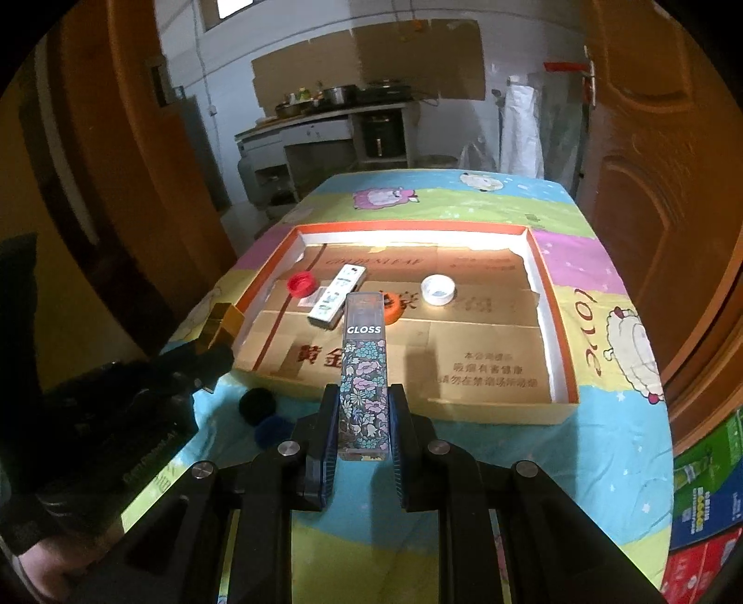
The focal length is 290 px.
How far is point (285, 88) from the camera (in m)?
1.695
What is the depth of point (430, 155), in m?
1.820
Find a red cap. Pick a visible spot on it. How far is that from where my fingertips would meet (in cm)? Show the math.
Where the fingertips would meet: at (368, 397), depth: about 12.9 cm
Red cap: at (303, 284), depth: about 30.4 cm
Ahead = object depth - fingertip depth = 30.4 - 12.9 = 17.5 cm
Right of the fingertips: about -7.0 cm
Down from the fingertips: about -7.4 cm
Total distance = sqrt(ahead^2 + right^2 + down^2) = sqrt(17.5^2 + (-7.0)^2 + (-7.4)^2) = 20.2 cm
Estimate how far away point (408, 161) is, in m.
1.570
